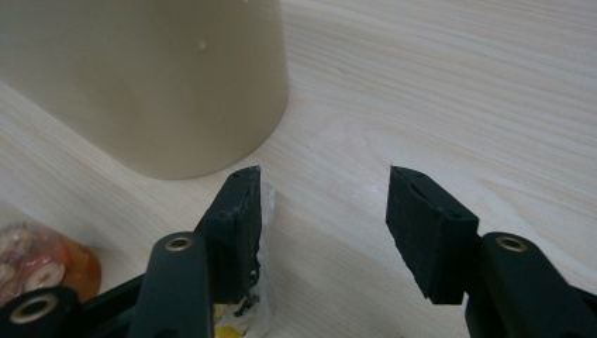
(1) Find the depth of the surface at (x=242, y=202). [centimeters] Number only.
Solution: 8.0
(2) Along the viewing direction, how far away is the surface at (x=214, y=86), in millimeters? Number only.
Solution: 138
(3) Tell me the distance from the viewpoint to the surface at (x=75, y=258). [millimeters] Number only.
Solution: 143
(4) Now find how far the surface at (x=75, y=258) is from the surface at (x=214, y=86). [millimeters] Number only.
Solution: 104
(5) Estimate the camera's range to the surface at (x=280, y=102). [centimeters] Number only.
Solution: 19.4
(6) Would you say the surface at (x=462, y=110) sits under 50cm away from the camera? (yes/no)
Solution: yes
